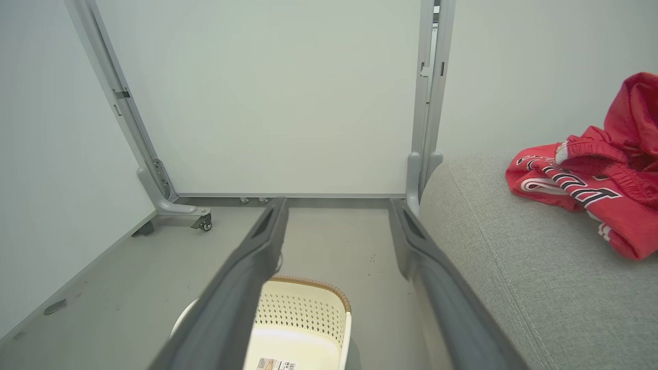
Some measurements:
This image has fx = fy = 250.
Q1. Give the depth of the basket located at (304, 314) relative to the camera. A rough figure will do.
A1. 54 cm

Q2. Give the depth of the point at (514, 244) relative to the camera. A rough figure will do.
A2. 30 cm

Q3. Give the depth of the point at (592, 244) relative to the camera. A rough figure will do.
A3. 26 cm

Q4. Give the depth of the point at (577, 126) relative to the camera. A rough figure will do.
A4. 69 cm

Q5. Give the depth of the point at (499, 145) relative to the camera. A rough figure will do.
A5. 75 cm

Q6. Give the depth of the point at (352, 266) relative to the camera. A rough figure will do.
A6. 73 cm

